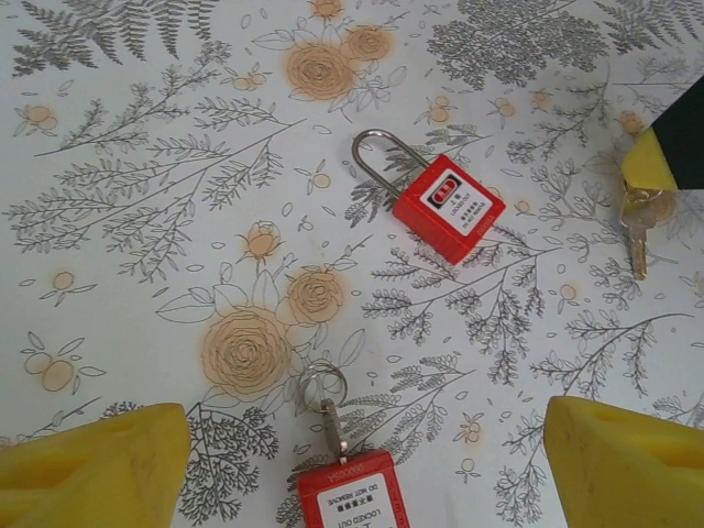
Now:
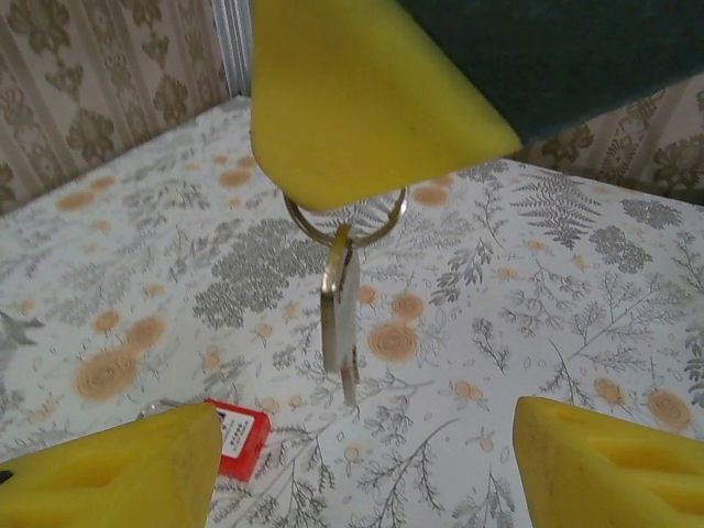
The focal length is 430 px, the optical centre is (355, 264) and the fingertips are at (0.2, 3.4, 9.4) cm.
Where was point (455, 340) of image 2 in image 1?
out of view
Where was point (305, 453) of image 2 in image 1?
[519, 267]
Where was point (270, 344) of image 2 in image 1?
[508, 128]
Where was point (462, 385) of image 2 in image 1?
out of view
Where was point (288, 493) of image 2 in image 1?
[493, 297]
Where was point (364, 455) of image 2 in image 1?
[581, 301]
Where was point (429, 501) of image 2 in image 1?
[634, 379]
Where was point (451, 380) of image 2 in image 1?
[699, 271]
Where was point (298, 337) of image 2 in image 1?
[542, 135]
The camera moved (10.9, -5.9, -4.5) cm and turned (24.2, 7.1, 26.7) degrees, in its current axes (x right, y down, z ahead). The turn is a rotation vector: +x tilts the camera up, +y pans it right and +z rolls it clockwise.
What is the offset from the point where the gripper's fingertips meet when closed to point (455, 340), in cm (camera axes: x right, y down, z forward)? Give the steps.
In image 1: out of view, so can't triangulate
Estimated depth ≈ 34.6 cm
Right of the camera = (x - centre x) · depth / focal length = (455 - 355) · 34.6 / 430 = 8.0 cm
Down from the camera = (y - centre y) · depth / focal length = (340 - 264) · 34.6 / 430 = 6.1 cm
From the fingertips = (right, down, depth) - fingertips = (8.0, 6.1, 34.6) - (0.2, 3.4, 9.4) = (7.8, 2.7, 25.2) cm
Is that point where the fingertips would close? no
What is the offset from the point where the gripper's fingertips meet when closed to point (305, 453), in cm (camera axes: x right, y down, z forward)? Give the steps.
In image 1: (519, 267)
Lens distortion: small
Corrected for the turn = (519, 267) rotated by (-24.2, -7.1, -26.7) degrees = (495, 383)
Shift in x = 495 - 305 = 190 px
Pixels from centre = 495 - 355 = 140 px
Depth = (focal length · move right - pixels from centre · move ahead) / shift = (430 · 10.9 - 140 · (-4.5)) / 190 = (4687 - (-630)) / 190 = 5317 / 190 = 28.0 cm
Right of the camera = (x - centre x) · depth / focal length = (305 - 355) · 28.0 / 430 = -3.3 cm
Down from the camera = (y - centre y) · depth / focal length = (453 - 264) · 28.0 / 430 = 12.3 cm
From the fingertips = (right, down, depth) - fingertips = (-3.3, 12.3, 28.0) - (0.2, 3.4, 9.4) = (-3.5, 8.9, 18.6) cm
Is that point where the fingertips would close? no
